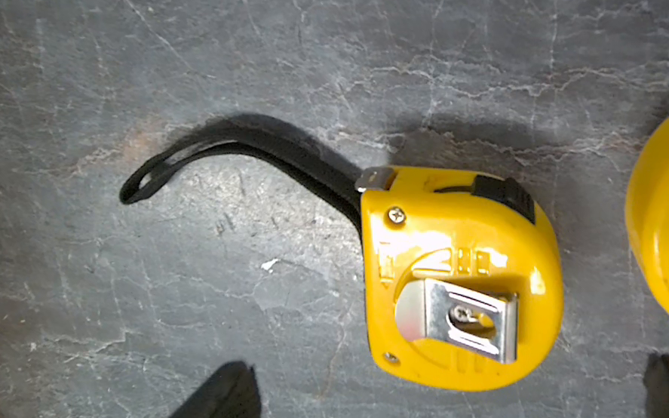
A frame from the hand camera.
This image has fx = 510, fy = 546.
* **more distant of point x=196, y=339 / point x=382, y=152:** Point x=196, y=339
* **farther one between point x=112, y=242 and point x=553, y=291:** Point x=112, y=242
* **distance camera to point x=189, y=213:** 19 cm
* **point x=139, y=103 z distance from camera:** 18 cm
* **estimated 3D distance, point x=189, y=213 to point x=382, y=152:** 7 cm
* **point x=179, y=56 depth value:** 17 cm
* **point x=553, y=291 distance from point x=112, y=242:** 15 cm
